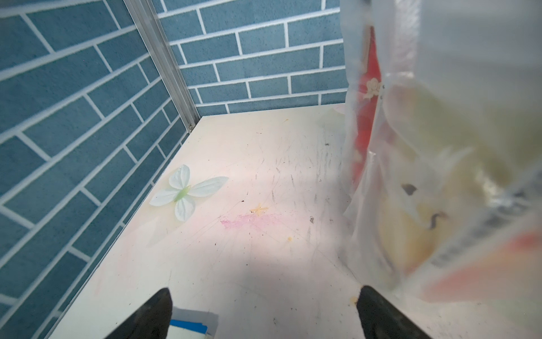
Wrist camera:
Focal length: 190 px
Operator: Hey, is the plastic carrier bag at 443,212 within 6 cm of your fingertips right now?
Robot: nope
